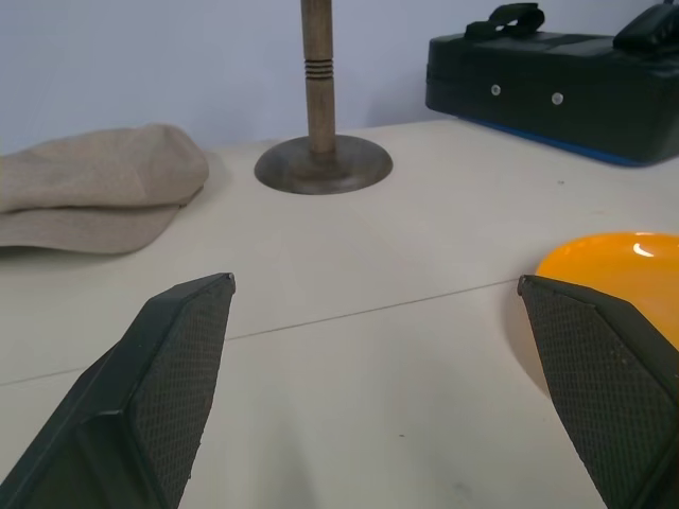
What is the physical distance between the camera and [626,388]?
0.219 feet

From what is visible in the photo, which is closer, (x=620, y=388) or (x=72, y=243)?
(x=620, y=388)

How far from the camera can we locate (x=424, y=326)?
26.9 cm

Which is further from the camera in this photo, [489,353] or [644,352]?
[489,353]

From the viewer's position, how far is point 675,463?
5.8 cm

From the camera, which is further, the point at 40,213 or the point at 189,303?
the point at 40,213

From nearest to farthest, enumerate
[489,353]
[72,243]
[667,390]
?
[667,390] → [489,353] → [72,243]

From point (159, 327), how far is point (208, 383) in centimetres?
2.0

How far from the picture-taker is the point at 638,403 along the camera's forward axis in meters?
0.06

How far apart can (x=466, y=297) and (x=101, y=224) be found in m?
0.32

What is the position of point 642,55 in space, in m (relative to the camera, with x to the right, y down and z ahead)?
(0.332, -0.219, 0.451)

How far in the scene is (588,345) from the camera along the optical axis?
76mm

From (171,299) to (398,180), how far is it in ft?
1.37

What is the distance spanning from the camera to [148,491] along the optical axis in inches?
2.41

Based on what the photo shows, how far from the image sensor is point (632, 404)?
0.213 ft

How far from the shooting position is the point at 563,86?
503mm

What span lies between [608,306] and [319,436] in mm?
162

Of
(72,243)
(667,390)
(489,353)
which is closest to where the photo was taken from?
(667,390)

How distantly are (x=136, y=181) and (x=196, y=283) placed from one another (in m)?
0.35

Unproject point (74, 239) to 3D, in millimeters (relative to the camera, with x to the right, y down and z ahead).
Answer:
(-221, -14, 347)

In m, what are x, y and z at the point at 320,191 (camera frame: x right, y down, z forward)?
(-0.019, -0.069, 0.450)

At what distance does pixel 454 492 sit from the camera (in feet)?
0.57

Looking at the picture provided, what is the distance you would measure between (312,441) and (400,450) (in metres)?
0.04
